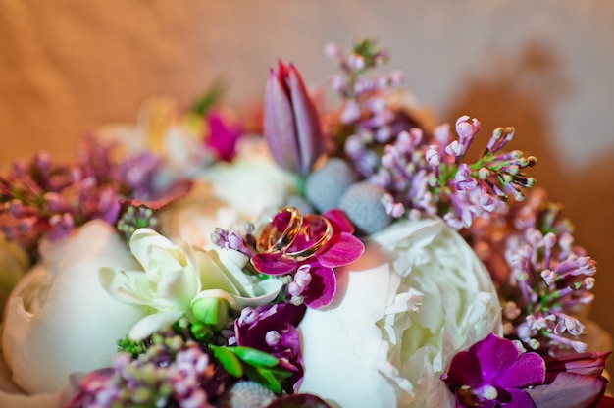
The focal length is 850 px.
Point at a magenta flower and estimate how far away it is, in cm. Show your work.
Position in the image: (291, 121)
Opposite edges: (280, 62), (301, 174)
Size in the image = √((301 - 280)² + (174 - 62)²) = 114 px
Real size ≈ 5.0 cm
Distance from the camera = focal length × real size / size in the image = 850 × 5.0 / 114 = 37.3 cm
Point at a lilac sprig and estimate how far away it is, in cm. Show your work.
Position in the image: (450, 175)
Opposite edges: (370, 178), (533, 178)
Size in the image = 533 - 370 = 163 px
Real size ≈ 6.7 cm
Distance from the camera = focal length × real size / size in the image = 850 × 6.7 / 163 = 34.9 cm
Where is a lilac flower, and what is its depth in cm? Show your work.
Position in the image: (537, 274)
Opposite edges: (514, 205), (563, 350)
Size in the image = √((563 - 514)² + (350 - 205)²) = 153 px
Real size ≈ 6.4 cm
Distance from the camera = focal length × real size / size in the image = 850 × 6.4 / 153 = 35.6 cm
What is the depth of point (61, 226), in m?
0.372
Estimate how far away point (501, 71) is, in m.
0.484
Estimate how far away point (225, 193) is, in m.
0.393
